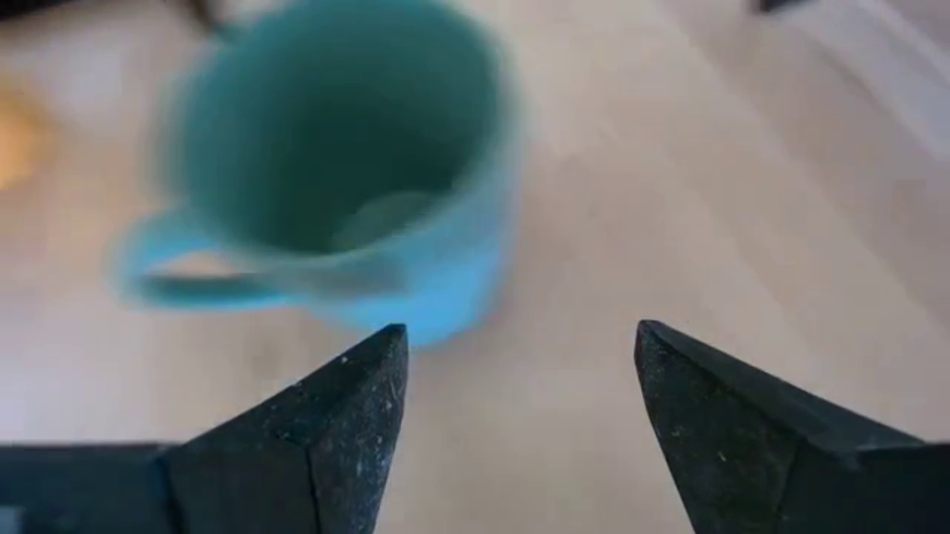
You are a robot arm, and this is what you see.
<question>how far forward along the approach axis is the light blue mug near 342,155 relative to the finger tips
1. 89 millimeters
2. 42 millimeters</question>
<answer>1. 89 millimeters</answer>
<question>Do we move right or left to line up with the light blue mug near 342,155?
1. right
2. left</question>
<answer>2. left</answer>
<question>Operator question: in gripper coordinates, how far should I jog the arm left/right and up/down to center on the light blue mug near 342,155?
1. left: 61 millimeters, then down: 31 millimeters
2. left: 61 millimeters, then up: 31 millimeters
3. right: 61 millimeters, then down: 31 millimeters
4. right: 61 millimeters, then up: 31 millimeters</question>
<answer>2. left: 61 millimeters, then up: 31 millimeters</answer>
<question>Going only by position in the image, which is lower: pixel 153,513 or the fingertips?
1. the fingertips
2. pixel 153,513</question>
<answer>2. pixel 153,513</answer>
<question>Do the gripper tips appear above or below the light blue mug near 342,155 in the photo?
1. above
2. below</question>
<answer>2. below</answer>
